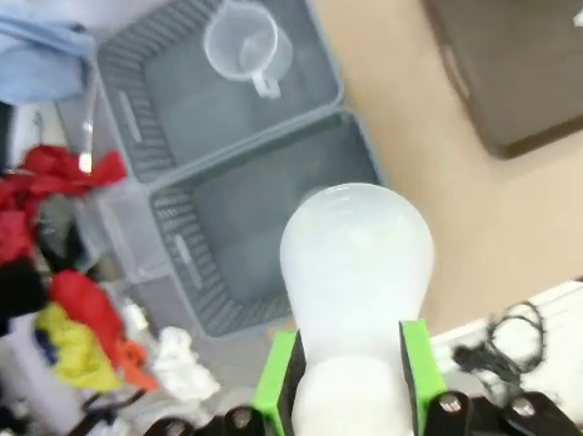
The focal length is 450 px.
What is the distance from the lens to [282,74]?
0.62 meters

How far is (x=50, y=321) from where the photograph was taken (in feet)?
5.22

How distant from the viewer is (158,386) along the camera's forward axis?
177.5 cm

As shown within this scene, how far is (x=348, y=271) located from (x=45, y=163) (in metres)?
1.73

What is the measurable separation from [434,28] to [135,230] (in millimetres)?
1439

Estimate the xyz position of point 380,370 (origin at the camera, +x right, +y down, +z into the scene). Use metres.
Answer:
(0.025, 0.043, 0.122)

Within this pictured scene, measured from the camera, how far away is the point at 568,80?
0.56 metres

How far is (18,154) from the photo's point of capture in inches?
71.00

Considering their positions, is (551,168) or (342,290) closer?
(342,290)

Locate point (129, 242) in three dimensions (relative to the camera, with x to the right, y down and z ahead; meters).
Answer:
(-0.646, 0.097, 1.735)

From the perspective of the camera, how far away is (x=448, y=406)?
0.10 metres

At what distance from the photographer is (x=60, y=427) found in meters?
2.04

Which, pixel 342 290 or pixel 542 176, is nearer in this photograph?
pixel 342 290

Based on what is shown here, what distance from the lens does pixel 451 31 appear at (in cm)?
58.6

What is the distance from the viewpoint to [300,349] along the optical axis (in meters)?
0.14

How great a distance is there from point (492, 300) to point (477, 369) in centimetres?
20.6

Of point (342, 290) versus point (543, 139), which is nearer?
point (342, 290)

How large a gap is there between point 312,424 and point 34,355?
7.846ft

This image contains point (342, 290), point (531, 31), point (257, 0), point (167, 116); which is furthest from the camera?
point (167, 116)

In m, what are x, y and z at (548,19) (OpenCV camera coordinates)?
(0.373, -0.295, 0.548)

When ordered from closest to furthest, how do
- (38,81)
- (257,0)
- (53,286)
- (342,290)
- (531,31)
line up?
(342,290) < (531,31) < (257,0) < (38,81) < (53,286)

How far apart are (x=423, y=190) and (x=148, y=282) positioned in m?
1.38

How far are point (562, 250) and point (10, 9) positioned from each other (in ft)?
5.28
